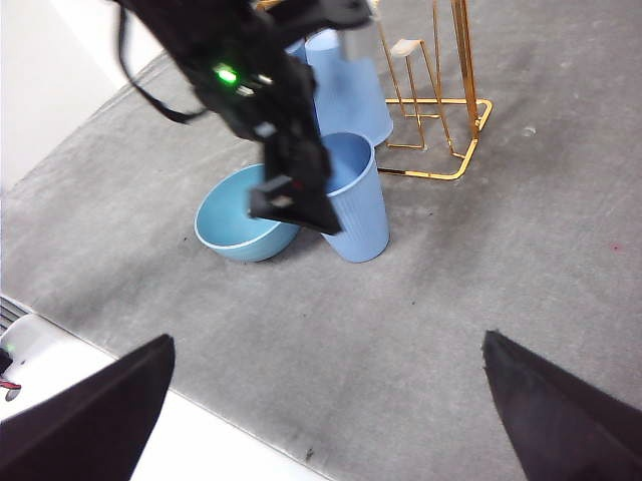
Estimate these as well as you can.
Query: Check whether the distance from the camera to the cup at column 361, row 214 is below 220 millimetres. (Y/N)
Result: N
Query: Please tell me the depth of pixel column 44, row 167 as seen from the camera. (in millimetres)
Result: 833
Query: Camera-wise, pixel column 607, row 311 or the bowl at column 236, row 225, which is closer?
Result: pixel column 607, row 311
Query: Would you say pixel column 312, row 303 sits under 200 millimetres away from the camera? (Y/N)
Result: N
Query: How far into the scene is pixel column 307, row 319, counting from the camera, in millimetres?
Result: 423
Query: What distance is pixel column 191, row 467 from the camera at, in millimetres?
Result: 368
